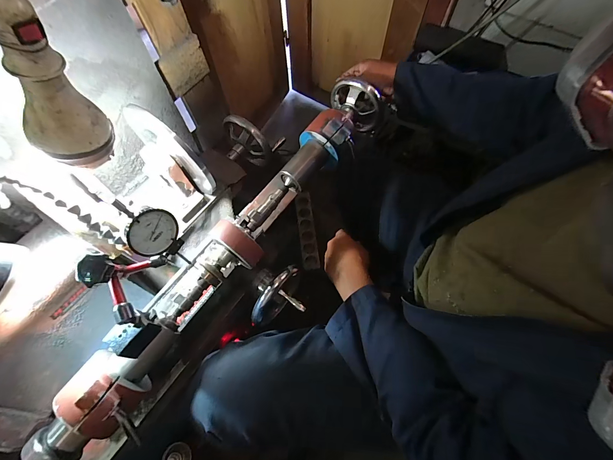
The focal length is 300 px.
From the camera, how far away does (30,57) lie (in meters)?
0.245

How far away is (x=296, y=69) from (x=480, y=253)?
1372 mm

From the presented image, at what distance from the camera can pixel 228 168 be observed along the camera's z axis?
62.1 cm

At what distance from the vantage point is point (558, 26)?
753 millimetres

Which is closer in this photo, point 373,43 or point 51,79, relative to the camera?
point 51,79

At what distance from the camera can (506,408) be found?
8.86 inches

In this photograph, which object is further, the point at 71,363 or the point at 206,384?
the point at 71,363

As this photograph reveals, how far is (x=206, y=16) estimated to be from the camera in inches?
36.51

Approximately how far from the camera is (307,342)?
1.495ft

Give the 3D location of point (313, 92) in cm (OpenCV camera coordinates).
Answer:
(3.6, -69.0, 149.3)

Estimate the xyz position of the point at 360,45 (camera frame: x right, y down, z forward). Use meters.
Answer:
(0.226, -0.765, 1.234)

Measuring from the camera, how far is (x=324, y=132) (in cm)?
47.6

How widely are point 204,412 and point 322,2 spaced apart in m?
1.289

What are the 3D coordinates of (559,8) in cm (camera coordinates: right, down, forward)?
(62.4, -54.6, 73.3)

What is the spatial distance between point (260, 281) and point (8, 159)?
19.08 inches

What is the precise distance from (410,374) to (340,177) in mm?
886

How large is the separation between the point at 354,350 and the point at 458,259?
0.194 m

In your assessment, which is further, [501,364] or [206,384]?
[206,384]

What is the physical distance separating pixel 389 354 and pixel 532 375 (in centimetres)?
21.5

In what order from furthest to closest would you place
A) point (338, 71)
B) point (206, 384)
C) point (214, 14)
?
point (338, 71), point (214, 14), point (206, 384)

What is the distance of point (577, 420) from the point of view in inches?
6.96

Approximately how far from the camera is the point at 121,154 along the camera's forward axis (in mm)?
702

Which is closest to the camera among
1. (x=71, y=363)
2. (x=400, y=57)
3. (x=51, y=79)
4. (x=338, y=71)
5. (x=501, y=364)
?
(x=501, y=364)
